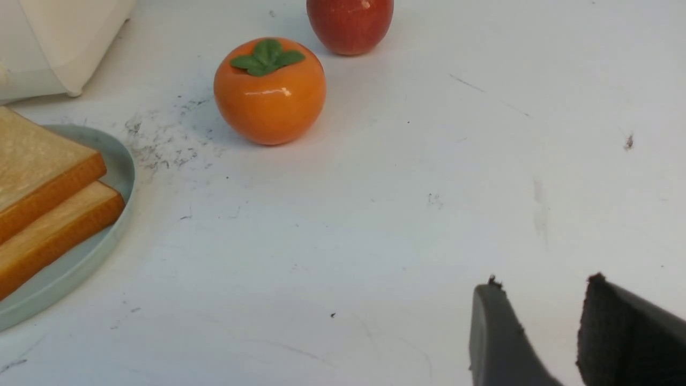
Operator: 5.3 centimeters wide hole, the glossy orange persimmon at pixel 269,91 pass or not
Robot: no
